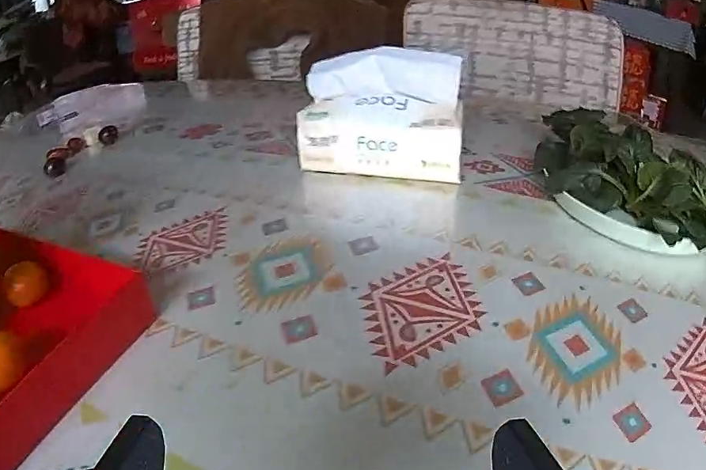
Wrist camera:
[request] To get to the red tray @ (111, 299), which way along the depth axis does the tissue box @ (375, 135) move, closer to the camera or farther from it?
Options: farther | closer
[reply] closer
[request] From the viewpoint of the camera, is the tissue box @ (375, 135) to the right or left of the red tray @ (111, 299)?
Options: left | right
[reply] right
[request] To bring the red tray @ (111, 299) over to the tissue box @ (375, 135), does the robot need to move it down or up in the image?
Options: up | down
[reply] up
